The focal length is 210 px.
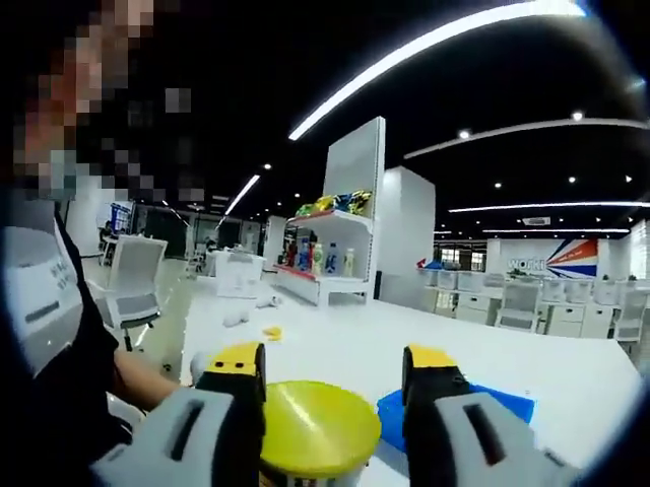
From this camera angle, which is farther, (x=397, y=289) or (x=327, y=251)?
(x=397, y=289)

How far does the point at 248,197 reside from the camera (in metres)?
5.606

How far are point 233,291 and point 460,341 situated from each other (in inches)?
43.36

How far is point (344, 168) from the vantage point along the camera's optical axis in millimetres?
1680

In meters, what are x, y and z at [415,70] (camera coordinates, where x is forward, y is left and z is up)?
(1.553, -0.830, 1.803)

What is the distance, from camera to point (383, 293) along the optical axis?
8.994 ft

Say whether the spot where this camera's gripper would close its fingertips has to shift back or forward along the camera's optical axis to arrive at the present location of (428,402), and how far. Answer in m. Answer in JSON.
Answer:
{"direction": "back", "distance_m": 0.074}

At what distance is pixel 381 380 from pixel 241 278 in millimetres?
887

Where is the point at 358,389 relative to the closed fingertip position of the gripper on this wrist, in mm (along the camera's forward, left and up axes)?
(262, -38, -261)

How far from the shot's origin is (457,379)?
63 millimetres

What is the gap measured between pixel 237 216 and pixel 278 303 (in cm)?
538.6

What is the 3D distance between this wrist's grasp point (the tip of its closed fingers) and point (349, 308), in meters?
1.096

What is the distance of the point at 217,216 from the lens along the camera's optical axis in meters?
5.587

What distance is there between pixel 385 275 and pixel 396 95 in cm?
230.5

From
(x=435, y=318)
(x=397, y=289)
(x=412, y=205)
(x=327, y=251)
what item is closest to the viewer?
(x=435, y=318)

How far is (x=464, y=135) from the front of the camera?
2106 mm

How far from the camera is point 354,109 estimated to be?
240.5 centimetres

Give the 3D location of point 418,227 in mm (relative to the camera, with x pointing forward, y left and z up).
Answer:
(3251, -1333, 269)

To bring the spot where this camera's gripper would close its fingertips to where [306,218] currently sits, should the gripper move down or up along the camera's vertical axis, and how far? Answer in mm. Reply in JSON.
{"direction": "up", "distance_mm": 231}

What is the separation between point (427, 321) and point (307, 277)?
69.6 cm

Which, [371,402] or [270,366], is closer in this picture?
[371,402]

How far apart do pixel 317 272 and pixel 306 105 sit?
7.533 ft

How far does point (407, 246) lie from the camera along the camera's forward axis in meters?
3.022

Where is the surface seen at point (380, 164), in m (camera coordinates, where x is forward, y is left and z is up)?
(1.373, -0.305, 0.544)

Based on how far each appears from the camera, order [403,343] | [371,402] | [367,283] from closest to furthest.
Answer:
[371,402] < [403,343] < [367,283]

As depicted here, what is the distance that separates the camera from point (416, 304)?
278.4 cm

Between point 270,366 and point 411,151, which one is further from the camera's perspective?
point 411,151
